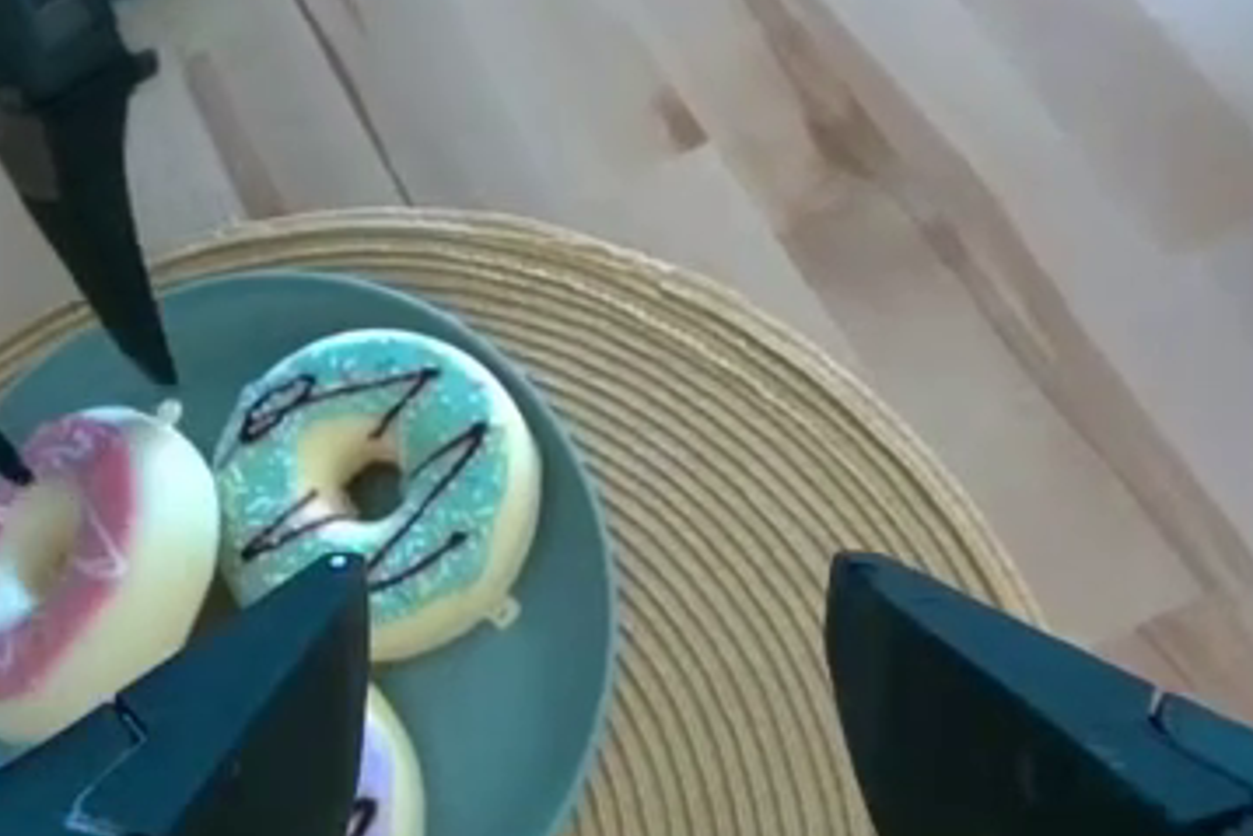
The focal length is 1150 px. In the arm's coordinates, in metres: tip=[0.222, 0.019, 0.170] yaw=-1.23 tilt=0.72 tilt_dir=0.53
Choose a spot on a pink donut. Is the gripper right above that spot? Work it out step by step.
Pink donut: pixel (75, 582)
Going straight down, the gripper lands at: (678, 751)
Error right in the image: about -0.126 m
Error up in the image: about 0.032 m
Image right, in the arm's axes = (cos(yaw), sin(yaw)) = (cos(-1.23), sin(-1.23)) = (0.334, -0.942)
Image up, in the arm's axes = (-sin(yaw), cos(yaw)) = (0.942, 0.334)
Move = error right * image right + error up * image up = -0.126 * (0.334, -0.942) + 0.032 * (0.942, 0.334) = (-0.012, 0.129) m
New position = tip + move = (0.222, 0.019) + (-0.012, 0.129) = (0.210, 0.148) m
Distance to move = sqrt((-0.012)^2 + 0.129^2) = 0.130 m
Lined up (within 0.02 m)? 0.130 >= 0.02, so no
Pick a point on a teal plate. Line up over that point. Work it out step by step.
Teal plate: pixel (502, 701)
Going straight down, the gripper lands at: (678, 751)
Error right in the image: about -0.041 m
Error up in the image: about 0.011 m
Image right, in the arm's axes = (cos(yaw), sin(yaw)) = (cos(-1.23), sin(-1.23)) = (0.334, -0.942)
Image up, in the arm's axes = (-sin(yaw), cos(yaw)) = (0.942, 0.334)
Move = error right * image right + error up * image up = -0.041 * (0.334, -0.942) + 0.011 * (0.942, 0.334) = (-0.003, 0.042) m
New position = tip + move = (0.222, 0.019) + (-0.003, 0.042) = (0.219, 0.061) m
Distance to move = sqrt((-0.003)^2 + 0.042^2) = 0.042 m
Lined up already (within 0.02 m)? 0.042 >= 0.02, so no
